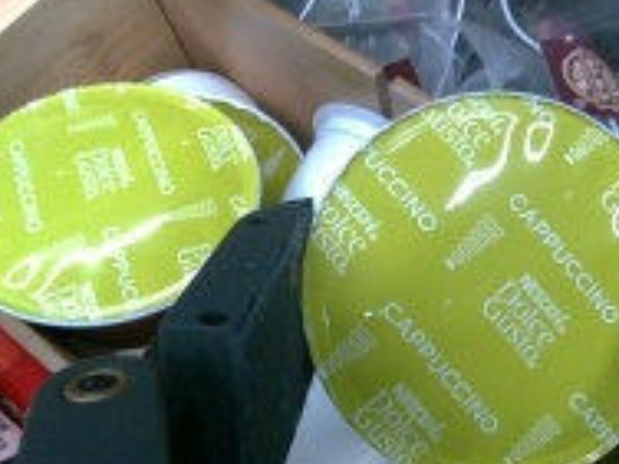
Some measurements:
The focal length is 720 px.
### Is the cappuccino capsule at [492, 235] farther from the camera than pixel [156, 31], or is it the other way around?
pixel [156, 31]

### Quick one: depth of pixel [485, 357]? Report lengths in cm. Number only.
8.2

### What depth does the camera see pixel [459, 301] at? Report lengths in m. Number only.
0.083

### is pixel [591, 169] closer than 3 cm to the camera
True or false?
false

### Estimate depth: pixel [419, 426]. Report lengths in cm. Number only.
8.3

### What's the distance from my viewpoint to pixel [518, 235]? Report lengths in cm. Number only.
8.2

